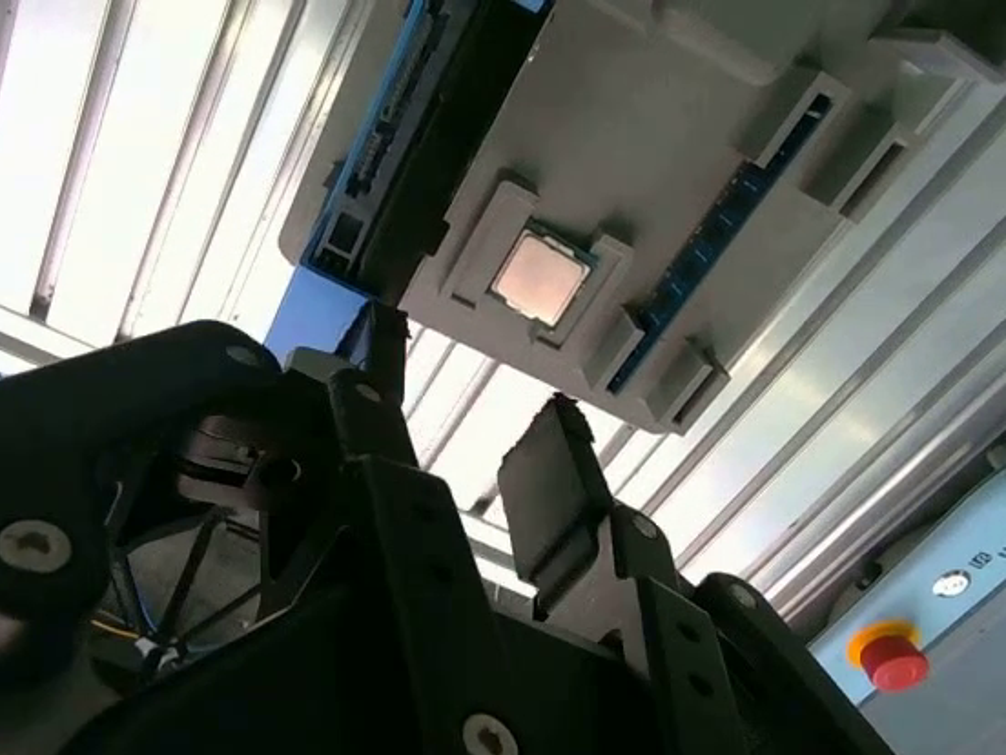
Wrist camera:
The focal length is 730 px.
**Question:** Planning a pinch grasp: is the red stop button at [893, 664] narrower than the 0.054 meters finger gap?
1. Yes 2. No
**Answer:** 1

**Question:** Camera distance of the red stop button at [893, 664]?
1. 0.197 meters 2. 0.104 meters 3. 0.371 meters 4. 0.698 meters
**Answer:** 3

